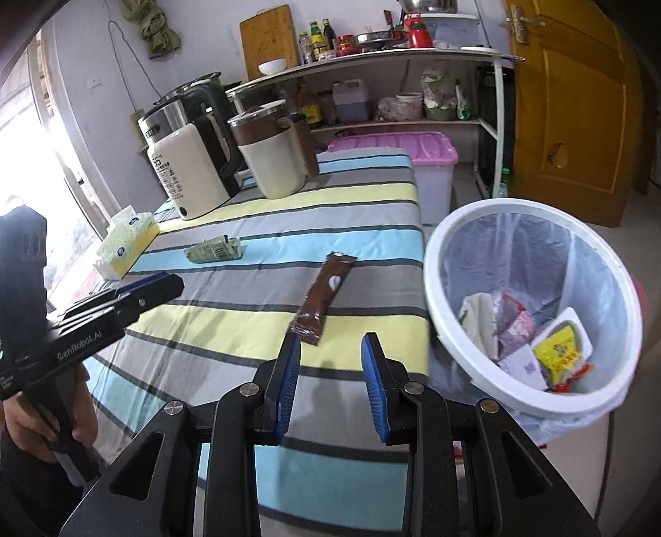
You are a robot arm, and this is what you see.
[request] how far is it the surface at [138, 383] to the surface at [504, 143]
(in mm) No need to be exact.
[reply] 1343 millimeters
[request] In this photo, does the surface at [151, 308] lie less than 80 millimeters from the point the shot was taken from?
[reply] No
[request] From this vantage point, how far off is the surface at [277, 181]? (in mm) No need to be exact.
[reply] 342 millimeters
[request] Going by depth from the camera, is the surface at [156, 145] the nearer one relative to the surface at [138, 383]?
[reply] No
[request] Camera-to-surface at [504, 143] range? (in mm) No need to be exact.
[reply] 804 millimeters
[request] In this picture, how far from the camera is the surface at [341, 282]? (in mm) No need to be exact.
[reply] 215 millimeters
